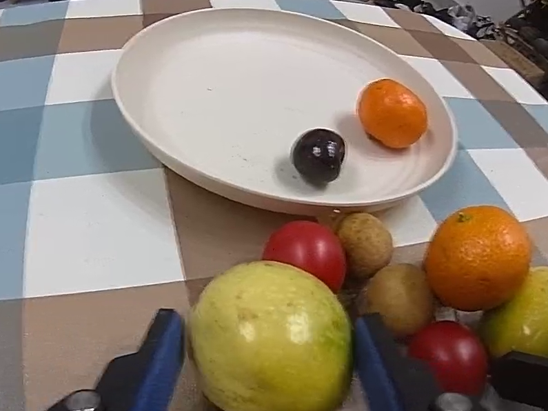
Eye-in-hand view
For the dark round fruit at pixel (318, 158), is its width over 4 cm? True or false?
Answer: false
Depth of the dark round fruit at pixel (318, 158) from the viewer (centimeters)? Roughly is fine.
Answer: about 23 cm
